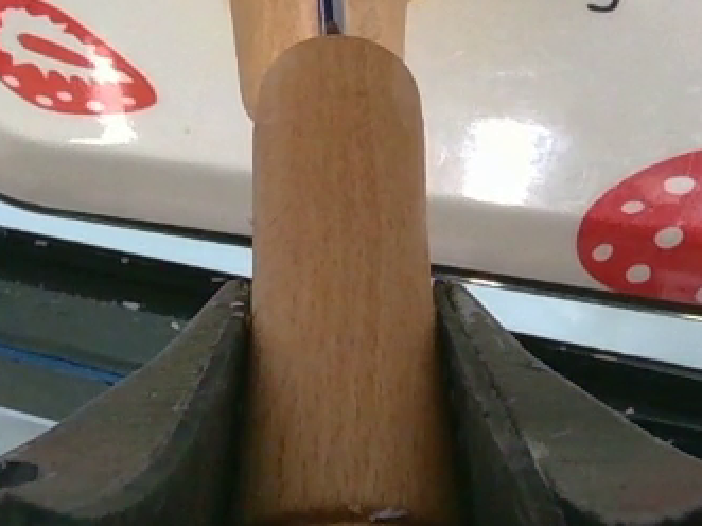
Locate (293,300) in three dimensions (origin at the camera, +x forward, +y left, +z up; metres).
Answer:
(0.120, 0.007, -0.005)

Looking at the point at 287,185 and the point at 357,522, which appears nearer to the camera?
the point at 357,522

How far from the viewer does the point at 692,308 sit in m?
0.27

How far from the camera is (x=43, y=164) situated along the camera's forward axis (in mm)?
320

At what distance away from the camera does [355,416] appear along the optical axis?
0.11 metres

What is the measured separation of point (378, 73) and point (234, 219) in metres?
0.18

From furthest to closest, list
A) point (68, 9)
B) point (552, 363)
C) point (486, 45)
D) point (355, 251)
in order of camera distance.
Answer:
point (552, 363) > point (68, 9) > point (486, 45) > point (355, 251)

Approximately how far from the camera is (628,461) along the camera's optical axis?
77 millimetres

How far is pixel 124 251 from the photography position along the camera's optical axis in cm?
38.0

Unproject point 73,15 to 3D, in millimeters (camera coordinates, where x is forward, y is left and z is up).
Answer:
(269, 83, 74)

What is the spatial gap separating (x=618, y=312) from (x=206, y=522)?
232mm

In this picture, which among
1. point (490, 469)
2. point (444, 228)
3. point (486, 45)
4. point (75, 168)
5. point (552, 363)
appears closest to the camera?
point (490, 469)

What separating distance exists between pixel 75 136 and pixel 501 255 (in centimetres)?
15.0

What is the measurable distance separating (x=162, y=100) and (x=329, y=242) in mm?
179

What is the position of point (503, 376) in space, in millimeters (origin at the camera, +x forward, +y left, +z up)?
(102, -17, -12)

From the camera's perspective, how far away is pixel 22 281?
399 millimetres

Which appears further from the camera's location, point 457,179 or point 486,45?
point 457,179

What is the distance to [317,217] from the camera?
0.12m

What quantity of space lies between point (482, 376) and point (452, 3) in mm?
149

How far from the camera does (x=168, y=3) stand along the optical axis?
25.5 centimetres

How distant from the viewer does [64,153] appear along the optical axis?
12.47 inches

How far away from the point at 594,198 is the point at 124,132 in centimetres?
15.4
